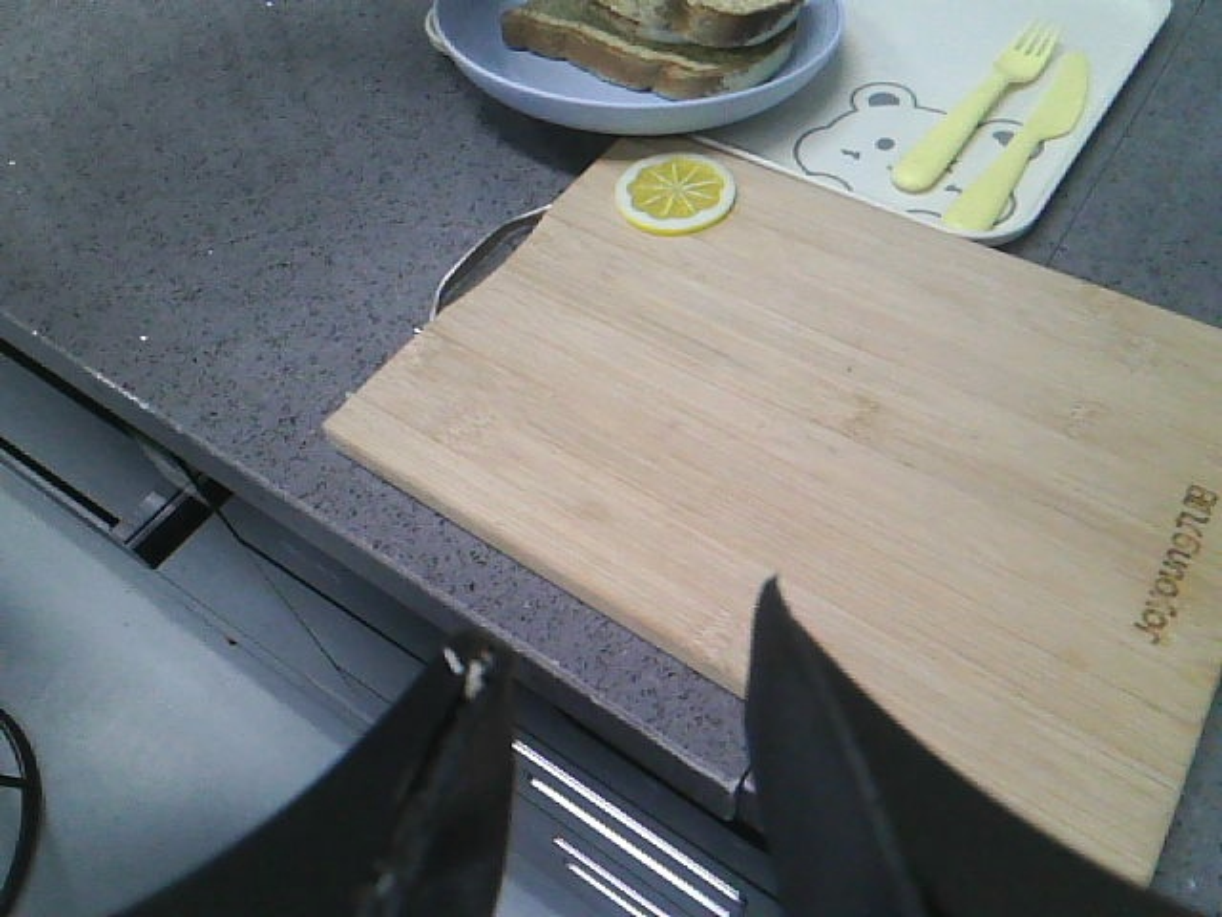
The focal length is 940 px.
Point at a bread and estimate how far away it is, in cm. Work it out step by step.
Pixel: (579, 33)
Edge pixels: (503, 33), (780, 68)
Size in the image = √((780 - 503)² + (68 - 33)²) = 279 px
Real size ≈ 15.6 cm
Depth = focal length × real size / size in the image = 940 × 15.6 / 279 = 52.6 cm
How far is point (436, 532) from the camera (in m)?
0.377
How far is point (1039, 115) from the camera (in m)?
0.498
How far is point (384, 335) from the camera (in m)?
0.443
